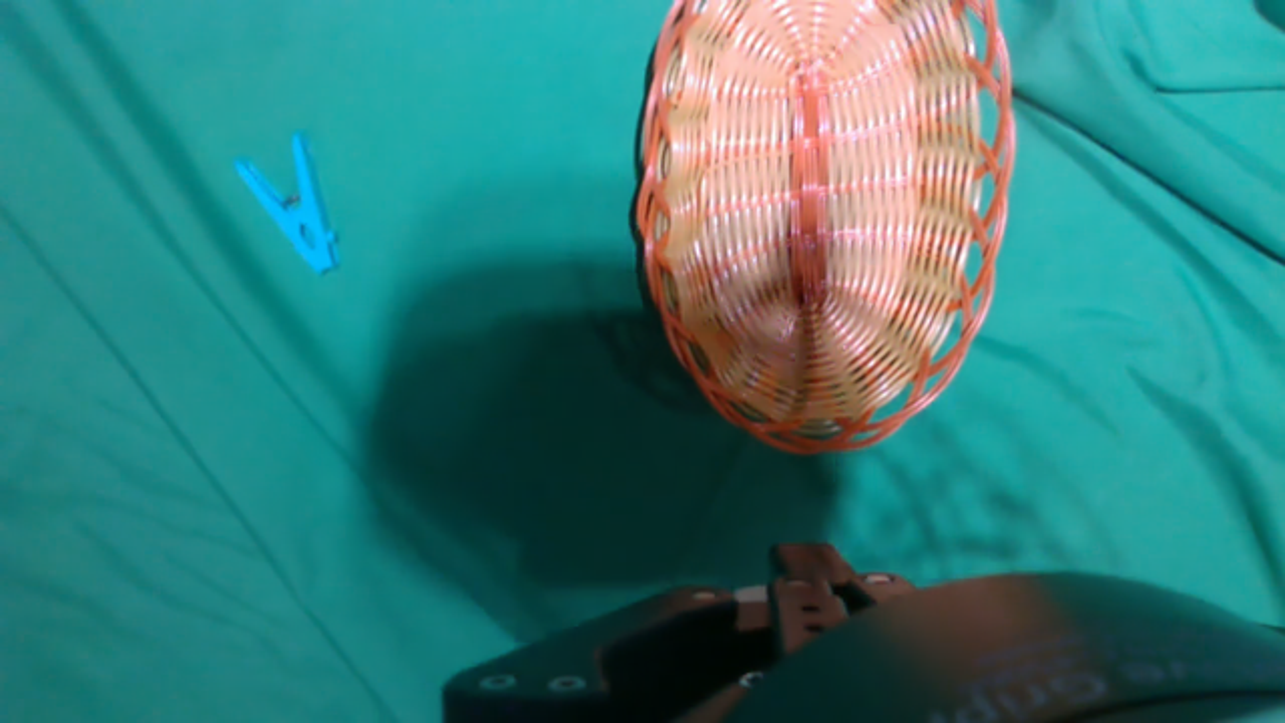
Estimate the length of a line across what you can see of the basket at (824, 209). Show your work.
True size ≈ 15.0 cm
Edges: (639, 226), (1002, 226)
Size in pixels = 1002 - 639 = 363 px
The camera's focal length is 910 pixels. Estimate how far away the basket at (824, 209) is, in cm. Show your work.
Depth = focal length · true size / size in pixels = 910 · 15.0 / 363 = 37.6 cm
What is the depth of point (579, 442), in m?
0.43
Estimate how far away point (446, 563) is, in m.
0.44
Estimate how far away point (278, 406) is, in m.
0.41
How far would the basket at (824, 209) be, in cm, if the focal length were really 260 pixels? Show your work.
Depth = focal length · true size / size in pixels = 260 · 15.0 / 363 = 10.7 cm
